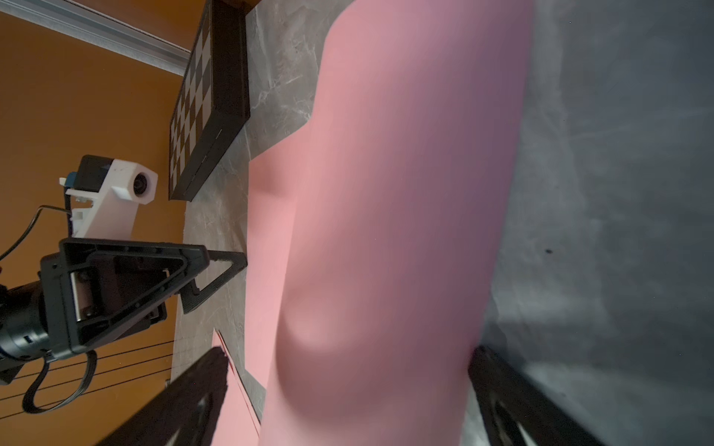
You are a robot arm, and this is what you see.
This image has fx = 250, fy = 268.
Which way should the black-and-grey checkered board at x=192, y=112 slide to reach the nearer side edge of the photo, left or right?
left
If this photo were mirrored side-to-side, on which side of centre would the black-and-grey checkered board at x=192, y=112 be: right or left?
right
